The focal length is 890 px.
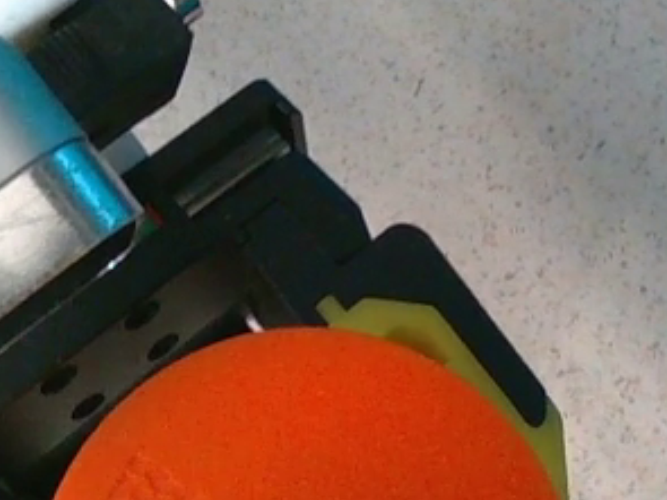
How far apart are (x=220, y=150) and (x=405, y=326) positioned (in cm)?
4.4

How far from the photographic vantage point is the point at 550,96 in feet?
1.563

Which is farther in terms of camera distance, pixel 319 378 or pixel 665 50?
pixel 665 50

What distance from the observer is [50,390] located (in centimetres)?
14.1

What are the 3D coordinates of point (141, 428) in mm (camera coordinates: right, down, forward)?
(-18, 17, 81)

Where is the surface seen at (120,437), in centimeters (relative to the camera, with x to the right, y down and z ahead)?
(-2.0, 1.7, 8.1)

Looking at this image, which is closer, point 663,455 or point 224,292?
point 224,292

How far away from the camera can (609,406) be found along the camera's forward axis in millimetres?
414

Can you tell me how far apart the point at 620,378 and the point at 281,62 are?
25.9 cm

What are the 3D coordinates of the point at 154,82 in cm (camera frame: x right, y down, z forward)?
(-2.0, -1.8, 9.7)

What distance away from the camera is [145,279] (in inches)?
5.60

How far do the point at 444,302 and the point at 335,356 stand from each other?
0.194 ft

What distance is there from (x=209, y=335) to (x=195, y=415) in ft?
0.257

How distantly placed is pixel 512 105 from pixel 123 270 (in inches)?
14.56

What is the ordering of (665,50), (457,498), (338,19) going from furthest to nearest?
(338,19) → (665,50) → (457,498)

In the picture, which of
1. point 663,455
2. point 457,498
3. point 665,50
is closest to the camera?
point 457,498

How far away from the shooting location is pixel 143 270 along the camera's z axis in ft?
0.468

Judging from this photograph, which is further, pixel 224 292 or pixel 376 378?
pixel 224 292

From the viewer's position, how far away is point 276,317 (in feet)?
0.481

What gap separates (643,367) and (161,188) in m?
0.327

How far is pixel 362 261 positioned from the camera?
141 millimetres

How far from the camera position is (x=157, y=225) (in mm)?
146

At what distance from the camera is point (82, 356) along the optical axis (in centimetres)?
14.0
